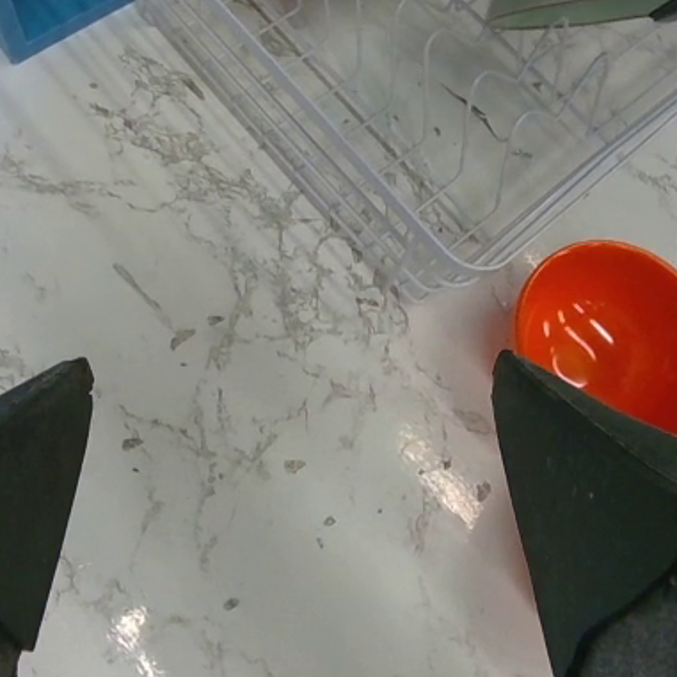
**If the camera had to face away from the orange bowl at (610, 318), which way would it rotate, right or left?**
left

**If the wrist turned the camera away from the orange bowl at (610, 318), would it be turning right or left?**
left

